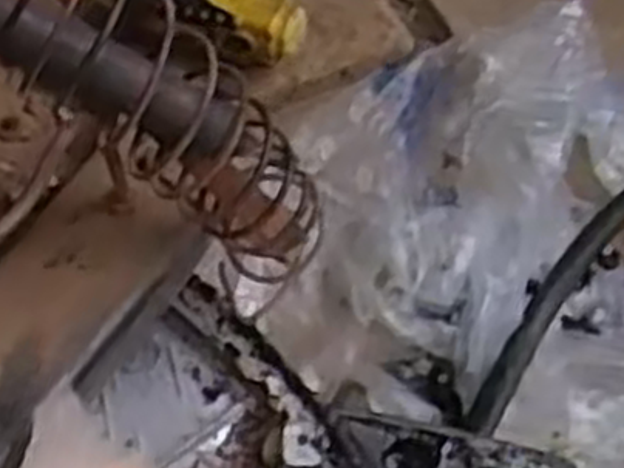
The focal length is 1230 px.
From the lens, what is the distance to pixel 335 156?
13.68 inches

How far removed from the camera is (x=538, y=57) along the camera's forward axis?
33.3 centimetres

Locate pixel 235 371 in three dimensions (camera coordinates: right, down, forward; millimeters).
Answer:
(-18, 33, 293)

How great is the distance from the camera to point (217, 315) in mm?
298

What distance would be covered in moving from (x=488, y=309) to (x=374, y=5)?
5.42 inches

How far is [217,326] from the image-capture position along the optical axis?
0.296 m

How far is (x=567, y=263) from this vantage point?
34.9 centimetres

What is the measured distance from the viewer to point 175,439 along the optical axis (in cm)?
28.7

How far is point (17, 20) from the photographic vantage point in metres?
0.237

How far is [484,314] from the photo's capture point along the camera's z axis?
0.340m

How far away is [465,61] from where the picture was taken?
0.343m

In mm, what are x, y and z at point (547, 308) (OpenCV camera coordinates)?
(65, 20, 348)

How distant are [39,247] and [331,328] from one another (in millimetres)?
95

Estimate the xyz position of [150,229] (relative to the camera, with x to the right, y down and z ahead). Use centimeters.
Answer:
(-3.7, -0.1, 28.1)
